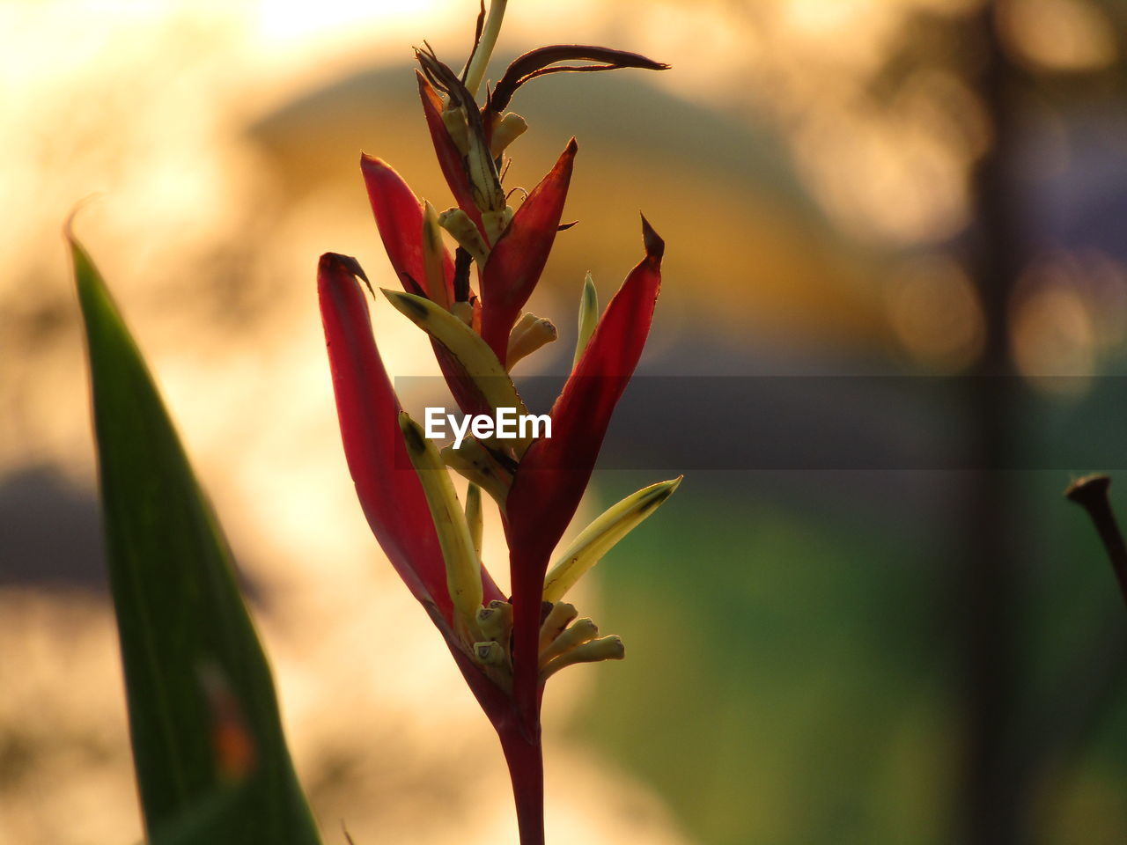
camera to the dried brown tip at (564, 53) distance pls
296 mm.
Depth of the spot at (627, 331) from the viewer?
284 mm.
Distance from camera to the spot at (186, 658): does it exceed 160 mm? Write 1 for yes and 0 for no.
1
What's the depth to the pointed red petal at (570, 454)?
287 mm.
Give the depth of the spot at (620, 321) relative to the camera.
284 mm.
